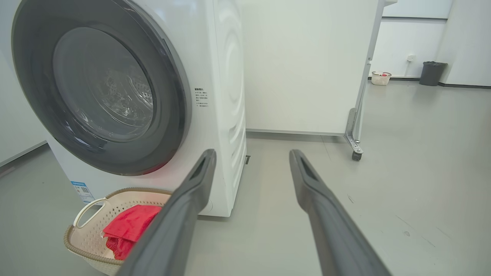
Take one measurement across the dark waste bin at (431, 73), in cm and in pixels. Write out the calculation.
Physical size ~ 23.8 cm
Opposite edges: (422, 71), (441, 75)
Size in the image = sqrt((441 - 422)**2 + (75 - 71)**2) = 19 px
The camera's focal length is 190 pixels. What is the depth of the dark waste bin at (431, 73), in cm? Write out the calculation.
Depth = focal length * physical size / size in the image = 190 * 23.8 / 19 = 238.0 cm
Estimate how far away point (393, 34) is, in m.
2.593
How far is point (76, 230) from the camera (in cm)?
46.9
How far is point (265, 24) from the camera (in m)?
0.841
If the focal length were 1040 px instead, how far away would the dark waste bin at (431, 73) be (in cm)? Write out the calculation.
Depth = focal length * physical size / size in the image = 1040 * 23.8 / 19 = 1302.7 cm
